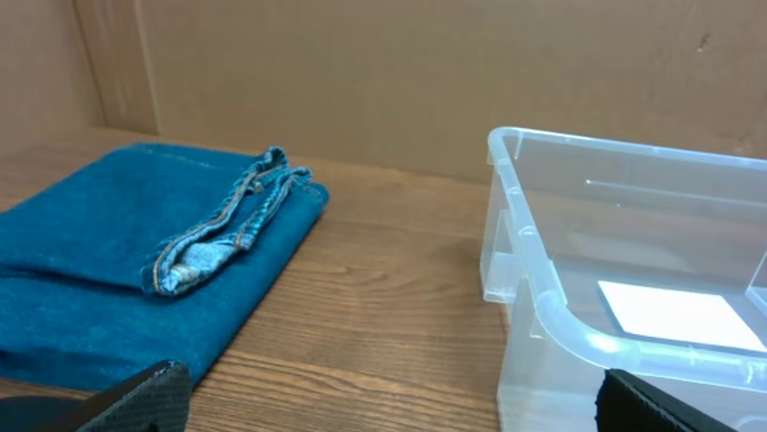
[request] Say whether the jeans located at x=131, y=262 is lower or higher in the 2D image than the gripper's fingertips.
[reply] higher
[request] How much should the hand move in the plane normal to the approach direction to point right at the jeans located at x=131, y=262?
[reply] left: 18.3 centimetres; down: 7.5 centimetres
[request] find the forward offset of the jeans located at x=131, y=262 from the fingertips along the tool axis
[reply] approx. 18.6 centimetres
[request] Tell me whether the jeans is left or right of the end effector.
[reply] left
